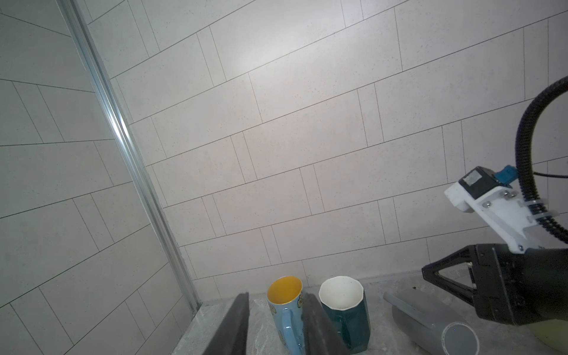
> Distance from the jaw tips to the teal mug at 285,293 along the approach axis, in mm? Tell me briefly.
It's 251mm.
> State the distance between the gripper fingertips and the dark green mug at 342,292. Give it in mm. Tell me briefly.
I'd put it at 380mm.
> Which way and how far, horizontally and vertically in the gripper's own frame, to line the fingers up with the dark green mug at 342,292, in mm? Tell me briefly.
It's 145mm right and 277mm down in the gripper's frame.
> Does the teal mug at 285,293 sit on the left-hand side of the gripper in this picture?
nope
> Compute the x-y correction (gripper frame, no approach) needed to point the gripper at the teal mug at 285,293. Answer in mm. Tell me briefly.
Move the gripper 29mm right and 325mm down.
